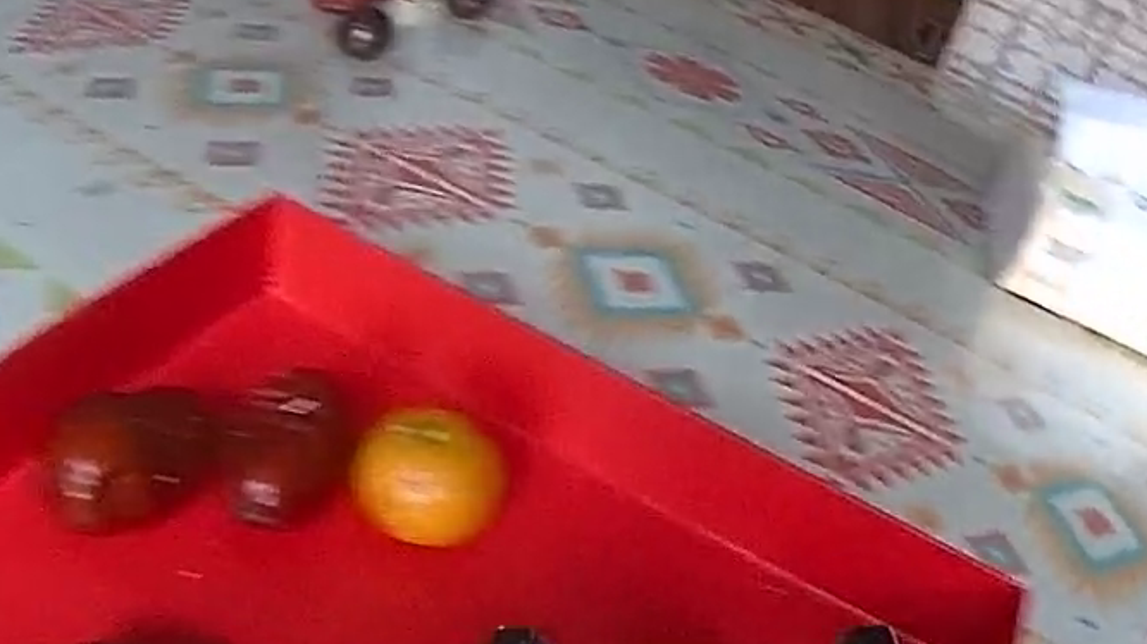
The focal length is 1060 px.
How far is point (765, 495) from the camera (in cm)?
27.2
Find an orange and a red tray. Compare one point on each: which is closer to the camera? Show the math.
Orange: at (424, 467), depth ~ 23.5 cm
Red tray: at (663, 553), depth ~ 27.4 cm
Comparison: 23.5 < 27.4
Answer: orange
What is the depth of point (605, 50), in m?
0.541
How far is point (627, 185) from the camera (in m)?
0.433
